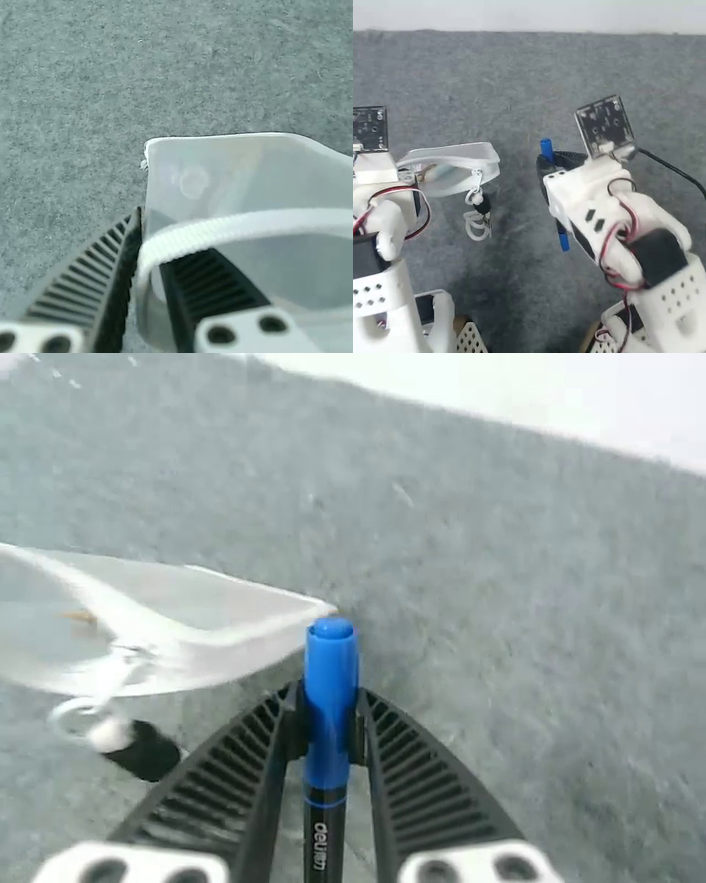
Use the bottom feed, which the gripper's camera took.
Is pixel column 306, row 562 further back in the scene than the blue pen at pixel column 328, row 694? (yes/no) Yes.
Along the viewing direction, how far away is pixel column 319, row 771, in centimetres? Close to 13.1 centimetres.
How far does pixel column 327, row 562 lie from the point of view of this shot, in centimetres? Maybe 38.4 centimetres.
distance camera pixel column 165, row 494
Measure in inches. About 17.5 inches from the camera.
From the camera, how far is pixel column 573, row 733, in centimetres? 29.6 centimetres, roughly.
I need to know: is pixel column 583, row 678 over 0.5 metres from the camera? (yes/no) No.
